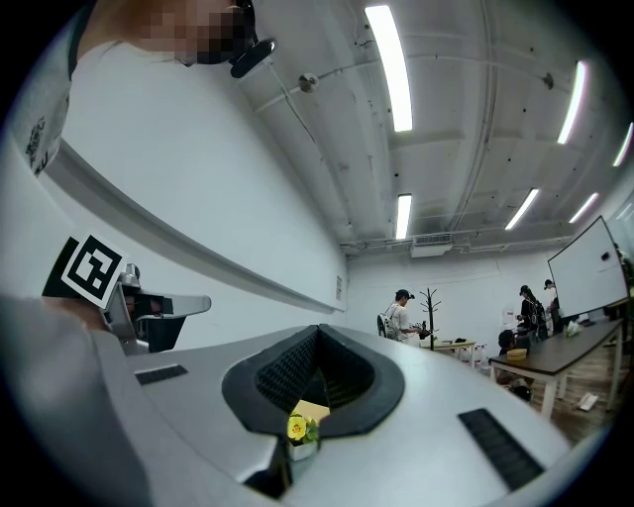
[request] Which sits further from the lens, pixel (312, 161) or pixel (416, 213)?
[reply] Pixel (416, 213)
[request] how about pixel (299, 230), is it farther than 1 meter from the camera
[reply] Yes
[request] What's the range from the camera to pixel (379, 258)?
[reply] 4.13 meters
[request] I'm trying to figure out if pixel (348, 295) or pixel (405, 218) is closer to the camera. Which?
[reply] Pixel (405, 218)
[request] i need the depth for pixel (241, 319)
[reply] 1.21 meters
